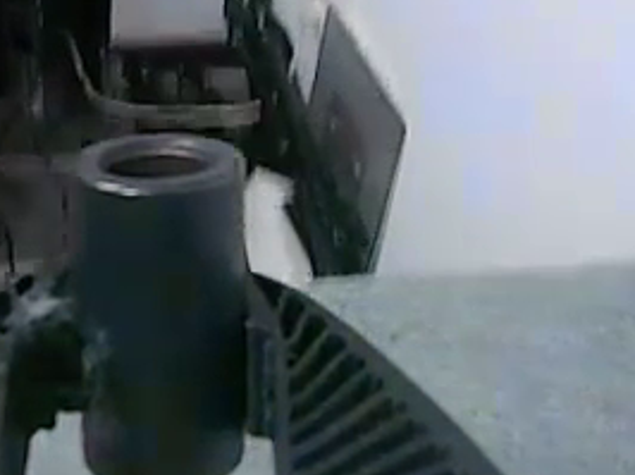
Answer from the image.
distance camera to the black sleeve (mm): 115
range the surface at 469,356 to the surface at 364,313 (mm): 52
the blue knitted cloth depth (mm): not in frame
